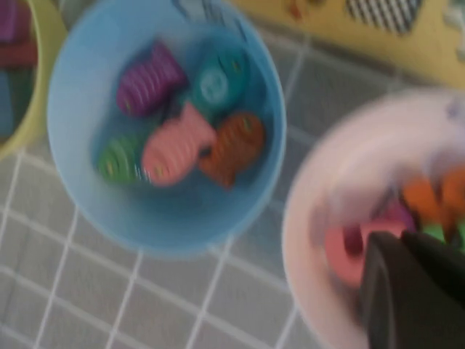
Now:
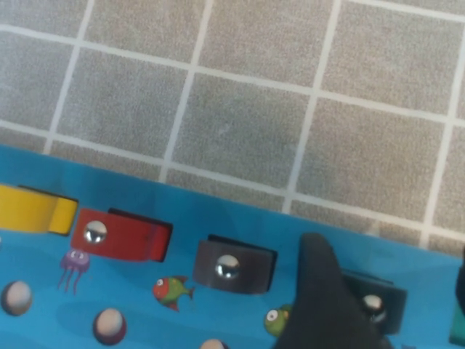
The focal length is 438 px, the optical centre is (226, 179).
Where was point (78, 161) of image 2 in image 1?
out of view
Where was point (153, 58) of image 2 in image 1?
out of view
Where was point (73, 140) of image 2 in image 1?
out of view
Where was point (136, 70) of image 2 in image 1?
out of view
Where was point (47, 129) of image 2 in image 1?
out of view
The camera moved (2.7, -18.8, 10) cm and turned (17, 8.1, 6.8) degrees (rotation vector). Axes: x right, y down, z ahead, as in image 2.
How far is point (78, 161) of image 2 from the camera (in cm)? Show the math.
Match in image 1: out of view, so can't triangulate
Estimated depth ≈ 17.9 cm
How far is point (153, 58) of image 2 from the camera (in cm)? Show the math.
Match in image 1: out of view, so can't triangulate
Estimated depth ≈ 18.3 cm
